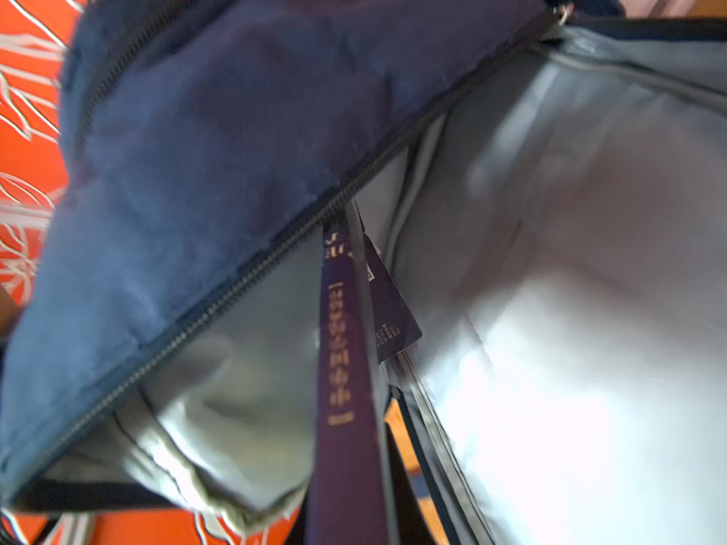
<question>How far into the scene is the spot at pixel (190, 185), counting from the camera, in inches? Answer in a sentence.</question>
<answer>The spot at pixel (190, 185) has a depth from the camera of 3.1 in.</answer>
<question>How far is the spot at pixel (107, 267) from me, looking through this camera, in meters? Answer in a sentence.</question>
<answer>Looking through the camera, the spot at pixel (107, 267) is about 0.078 m away.</answer>
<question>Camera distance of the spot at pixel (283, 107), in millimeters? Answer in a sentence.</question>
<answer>The spot at pixel (283, 107) lies at roughly 84 mm from the camera.</answer>
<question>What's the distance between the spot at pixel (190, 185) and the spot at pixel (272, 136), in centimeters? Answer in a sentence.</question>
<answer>The segment joining the spot at pixel (190, 185) and the spot at pixel (272, 136) has a length of 2.5 cm.</answer>
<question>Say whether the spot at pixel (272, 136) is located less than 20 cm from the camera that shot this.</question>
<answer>yes</answer>
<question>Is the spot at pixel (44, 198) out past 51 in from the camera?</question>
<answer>no</answer>
